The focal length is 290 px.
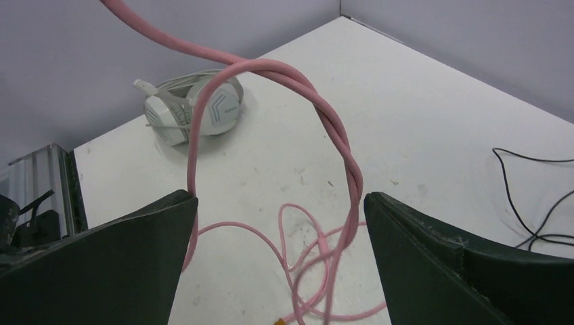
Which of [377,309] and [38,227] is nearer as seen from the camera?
[377,309]

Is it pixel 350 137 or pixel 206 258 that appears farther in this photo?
pixel 350 137

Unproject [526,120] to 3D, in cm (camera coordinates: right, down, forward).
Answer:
(38.2, -6.6, 45.9)

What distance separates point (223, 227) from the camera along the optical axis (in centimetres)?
42.4

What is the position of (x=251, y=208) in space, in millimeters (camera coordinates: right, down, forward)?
(-50, 68, 437)

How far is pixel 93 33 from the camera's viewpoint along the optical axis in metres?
0.527

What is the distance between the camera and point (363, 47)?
0.657m

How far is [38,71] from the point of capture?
1.699 ft

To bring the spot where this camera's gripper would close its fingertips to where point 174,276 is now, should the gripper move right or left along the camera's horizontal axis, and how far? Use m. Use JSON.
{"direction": "left", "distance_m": 0.044}

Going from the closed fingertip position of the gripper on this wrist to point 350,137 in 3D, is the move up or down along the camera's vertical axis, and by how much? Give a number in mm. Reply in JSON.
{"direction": "up", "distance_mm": 60}

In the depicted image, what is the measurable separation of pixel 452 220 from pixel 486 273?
0.363 metres

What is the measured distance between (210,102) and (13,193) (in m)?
0.407

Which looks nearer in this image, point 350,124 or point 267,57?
point 350,124

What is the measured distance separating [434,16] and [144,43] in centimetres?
57.3

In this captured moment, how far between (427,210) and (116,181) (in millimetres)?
505

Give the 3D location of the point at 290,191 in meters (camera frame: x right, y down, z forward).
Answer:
(0.009, 0.045, 0.445)

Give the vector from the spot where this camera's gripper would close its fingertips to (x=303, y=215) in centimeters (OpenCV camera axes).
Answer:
(2.9, 5.7, 26.6)

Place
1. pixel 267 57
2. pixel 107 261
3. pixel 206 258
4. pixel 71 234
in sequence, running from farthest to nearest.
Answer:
1. pixel 267 57
2. pixel 71 234
3. pixel 206 258
4. pixel 107 261

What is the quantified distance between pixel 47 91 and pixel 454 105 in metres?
0.741

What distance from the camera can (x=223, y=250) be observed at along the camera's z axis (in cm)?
40.0

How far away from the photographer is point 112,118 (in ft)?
2.093

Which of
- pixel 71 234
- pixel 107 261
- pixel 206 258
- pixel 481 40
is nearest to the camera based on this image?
pixel 107 261

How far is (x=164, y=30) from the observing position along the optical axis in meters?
0.587

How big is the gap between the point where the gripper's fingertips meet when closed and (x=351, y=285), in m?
0.249

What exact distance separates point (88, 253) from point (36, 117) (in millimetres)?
660

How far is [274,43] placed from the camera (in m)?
0.745

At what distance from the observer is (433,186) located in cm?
41.2
